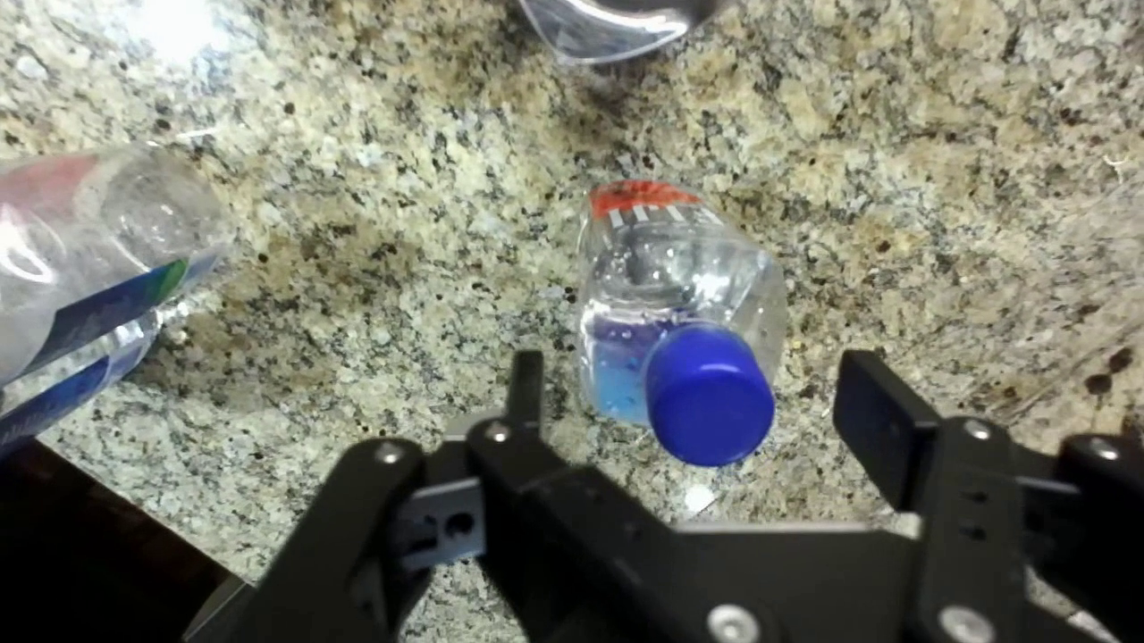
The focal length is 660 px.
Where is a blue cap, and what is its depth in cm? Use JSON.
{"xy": [704, 382], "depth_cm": 14.9}
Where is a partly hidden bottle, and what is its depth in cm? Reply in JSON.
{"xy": [117, 230], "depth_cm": 23.9}
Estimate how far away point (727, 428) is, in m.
0.154
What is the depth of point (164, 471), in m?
0.370
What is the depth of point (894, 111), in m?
0.305
